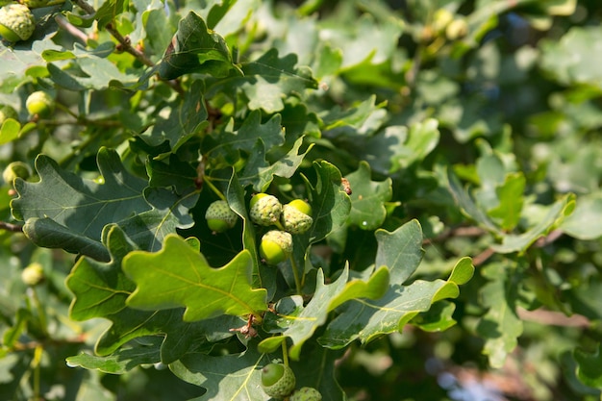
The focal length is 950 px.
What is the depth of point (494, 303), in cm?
62.0
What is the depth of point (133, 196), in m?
0.533
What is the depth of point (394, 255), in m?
0.513
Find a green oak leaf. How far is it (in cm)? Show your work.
Position in the image: (397, 293)
Edges: (330, 347), (468, 259)
Apparent size = √((468 - 330)² + (347 - 259)²) = 164 px
Physical size ≈ 8.5 cm
Distance from the camera = focal length × physical size / apparent size = 950 × 8.5 / 164 = 49.2 cm
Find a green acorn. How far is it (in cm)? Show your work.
Position in the image: (276, 246)
Edges: (265, 262), (286, 232)
Apparent size = √((286 - 265)² + (262 - 232)²) = 37 px
Physical size ≈ 1.8 cm
Distance from the camera = focal length × physical size / apparent size = 950 × 1.8 / 37 = 46.2 cm
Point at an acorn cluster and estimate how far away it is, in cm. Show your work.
Position in the image: (266, 218)
Edges: (205, 213), (308, 229)
Apparent size = √((308 - 205)² + (229 - 213)²) = 104 px
Physical size ≈ 5.4 cm
Distance from the camera = focal length × physical size / apparent size = 950 × 5.4 / 104 = 49.3 cm
